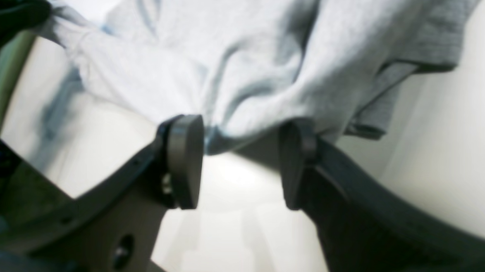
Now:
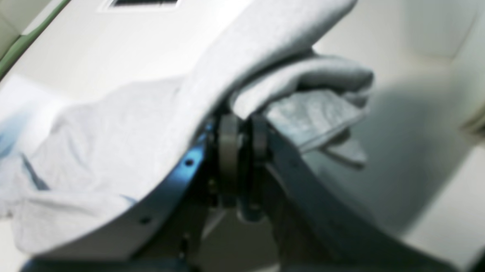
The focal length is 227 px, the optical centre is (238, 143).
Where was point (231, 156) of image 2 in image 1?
moved
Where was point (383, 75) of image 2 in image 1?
out of view
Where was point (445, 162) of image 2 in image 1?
out of view
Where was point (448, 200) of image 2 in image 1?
out of view
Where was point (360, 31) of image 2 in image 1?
out of view
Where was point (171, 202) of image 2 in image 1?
on the gripper
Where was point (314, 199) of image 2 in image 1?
on the gripper
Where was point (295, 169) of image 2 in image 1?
on the gripper
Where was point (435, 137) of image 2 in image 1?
out of view
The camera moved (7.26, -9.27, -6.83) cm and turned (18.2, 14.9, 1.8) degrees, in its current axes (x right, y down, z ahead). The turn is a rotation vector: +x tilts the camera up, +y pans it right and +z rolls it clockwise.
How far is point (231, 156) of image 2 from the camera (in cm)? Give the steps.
Match in image 1: it moved, so can't triangulate
Depth by eye ~ 9.4 cm
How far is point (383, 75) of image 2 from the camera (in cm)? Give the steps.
Match in image 1: out of view, so can't triangulate
Depth by eye ~ 31.1 cm
